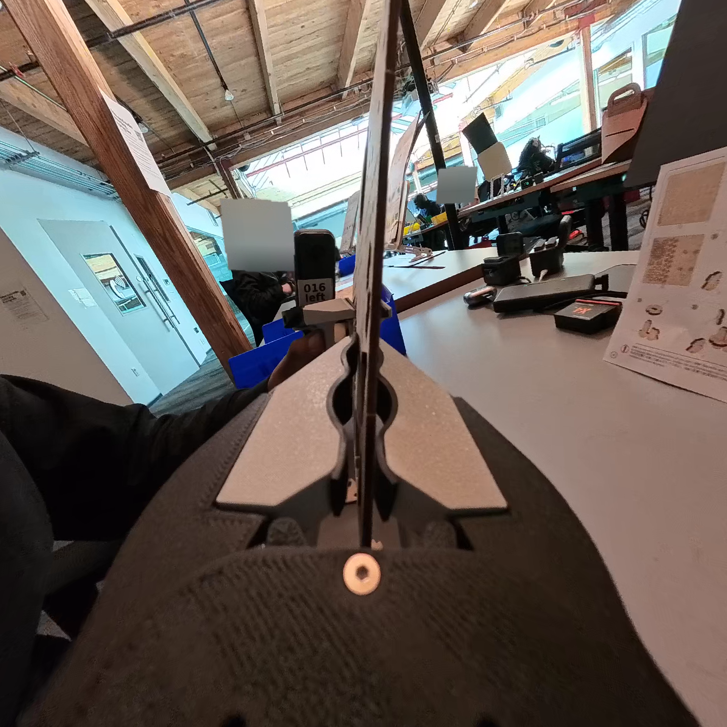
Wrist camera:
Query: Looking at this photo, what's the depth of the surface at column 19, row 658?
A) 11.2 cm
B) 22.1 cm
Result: B
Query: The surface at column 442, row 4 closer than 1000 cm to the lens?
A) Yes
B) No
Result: A
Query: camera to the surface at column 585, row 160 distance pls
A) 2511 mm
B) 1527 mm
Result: A
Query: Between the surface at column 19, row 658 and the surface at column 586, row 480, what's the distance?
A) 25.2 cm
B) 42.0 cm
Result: B
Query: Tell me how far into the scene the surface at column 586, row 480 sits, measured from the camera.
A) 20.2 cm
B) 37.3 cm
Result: A
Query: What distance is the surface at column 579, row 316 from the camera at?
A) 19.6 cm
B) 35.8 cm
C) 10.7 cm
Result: B
